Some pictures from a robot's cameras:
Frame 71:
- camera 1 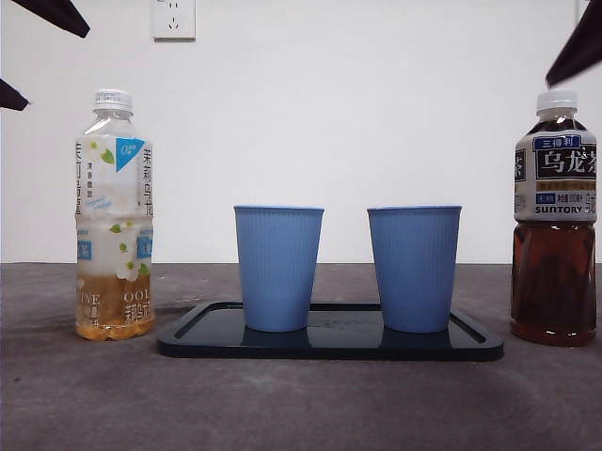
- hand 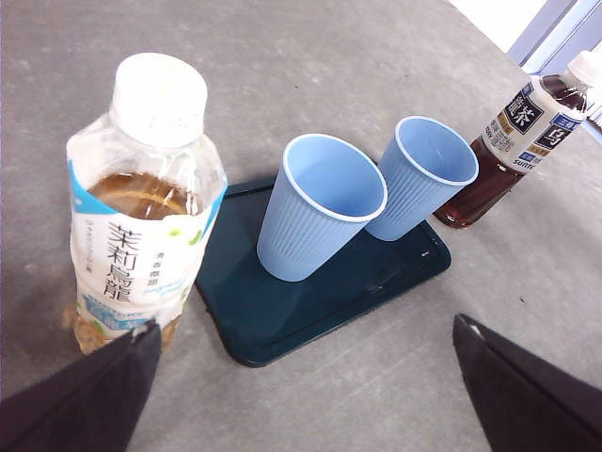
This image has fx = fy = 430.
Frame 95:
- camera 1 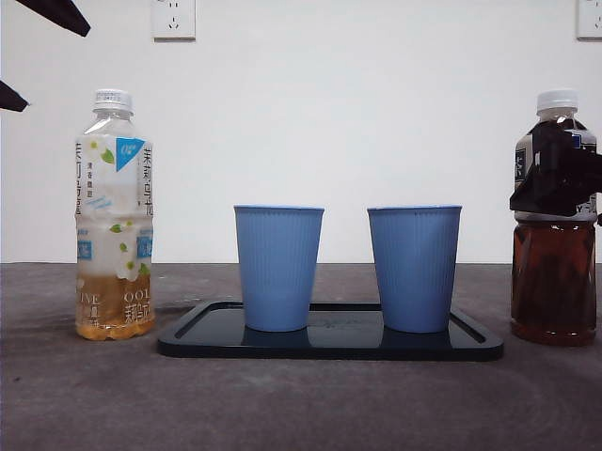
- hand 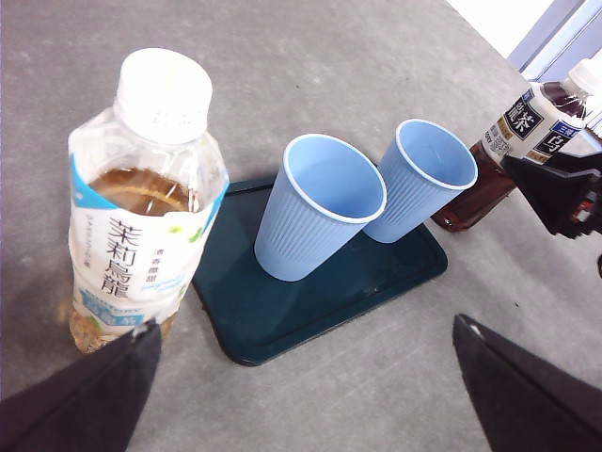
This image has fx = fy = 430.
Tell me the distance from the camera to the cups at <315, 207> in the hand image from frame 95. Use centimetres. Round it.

28 cm.

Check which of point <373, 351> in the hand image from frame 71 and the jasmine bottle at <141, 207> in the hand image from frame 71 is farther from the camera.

Point <373, 351> in the hand image from frame 71.

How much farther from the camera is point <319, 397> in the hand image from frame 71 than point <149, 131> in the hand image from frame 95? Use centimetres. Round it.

18 cm.

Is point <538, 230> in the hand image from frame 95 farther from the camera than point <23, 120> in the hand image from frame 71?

Yes.

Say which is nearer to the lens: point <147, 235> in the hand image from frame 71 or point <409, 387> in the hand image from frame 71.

Point <147, 235> in the hand image from frame 71.

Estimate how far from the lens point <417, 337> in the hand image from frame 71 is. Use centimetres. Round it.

39 cm.

